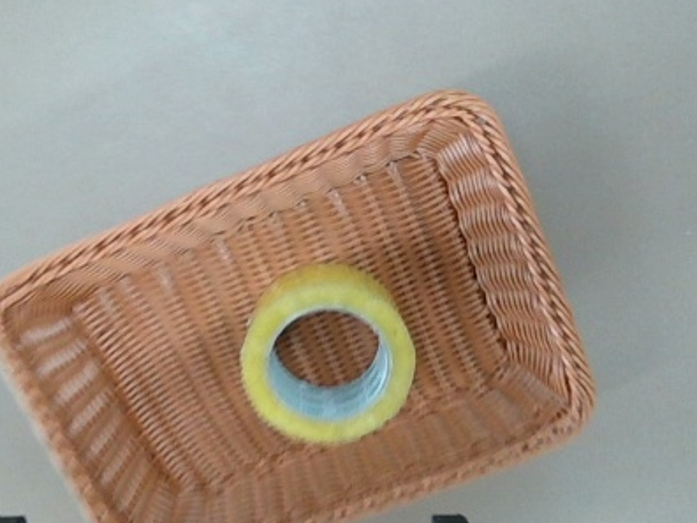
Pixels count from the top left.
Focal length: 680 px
Tip to tip, the brown basket measures about 34.2 cm.
The real-world width of the brown basket is close to 24.3 cm.
Measured across, the tape comes to 11.1 cm.
The depth of the brown basket is 49.4 cm.
